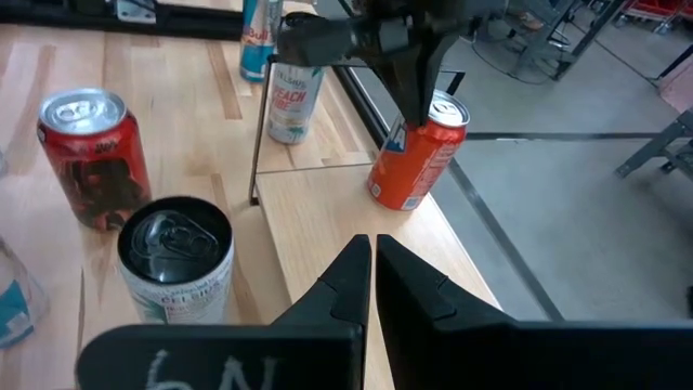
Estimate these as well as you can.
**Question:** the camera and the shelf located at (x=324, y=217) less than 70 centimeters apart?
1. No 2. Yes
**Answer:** 2.

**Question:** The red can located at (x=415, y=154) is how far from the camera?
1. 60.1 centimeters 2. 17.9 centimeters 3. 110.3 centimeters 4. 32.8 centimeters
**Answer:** 4.

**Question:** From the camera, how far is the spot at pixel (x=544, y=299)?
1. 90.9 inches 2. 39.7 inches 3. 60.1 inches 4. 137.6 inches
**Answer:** 3.

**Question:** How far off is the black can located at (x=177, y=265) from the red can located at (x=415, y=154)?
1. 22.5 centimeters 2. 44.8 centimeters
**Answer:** 1.

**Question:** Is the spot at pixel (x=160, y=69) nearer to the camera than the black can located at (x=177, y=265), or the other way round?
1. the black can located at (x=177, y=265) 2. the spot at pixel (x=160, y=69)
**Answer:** 1.

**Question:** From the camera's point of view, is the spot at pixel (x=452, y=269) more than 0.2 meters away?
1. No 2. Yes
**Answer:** 2.

